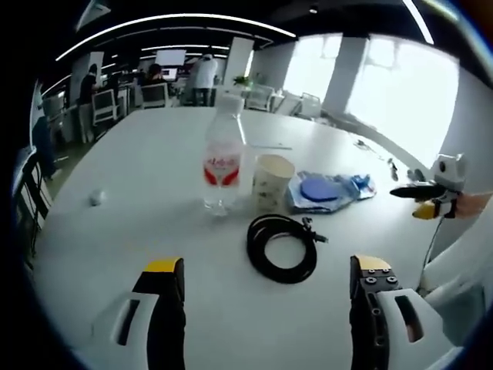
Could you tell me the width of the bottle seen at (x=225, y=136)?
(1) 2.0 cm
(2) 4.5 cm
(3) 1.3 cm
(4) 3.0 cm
2
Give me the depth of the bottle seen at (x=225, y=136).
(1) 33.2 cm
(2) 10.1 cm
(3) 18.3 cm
3
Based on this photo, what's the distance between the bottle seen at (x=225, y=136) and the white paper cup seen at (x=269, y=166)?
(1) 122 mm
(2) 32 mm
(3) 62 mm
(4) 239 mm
1
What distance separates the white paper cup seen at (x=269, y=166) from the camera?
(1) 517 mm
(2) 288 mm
2
